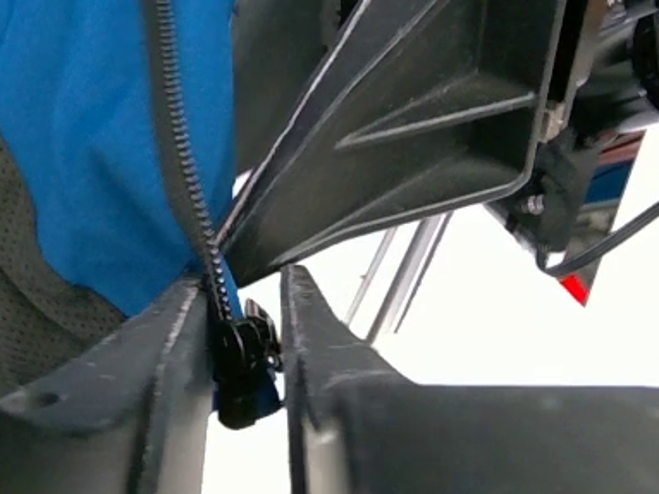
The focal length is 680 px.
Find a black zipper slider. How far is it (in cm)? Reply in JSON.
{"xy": [246, 355], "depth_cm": 12.6}
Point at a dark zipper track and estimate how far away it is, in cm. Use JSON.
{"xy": [171, 123], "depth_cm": 14.3}
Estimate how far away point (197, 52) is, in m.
0.149
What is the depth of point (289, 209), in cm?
13.8
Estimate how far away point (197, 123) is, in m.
0.147
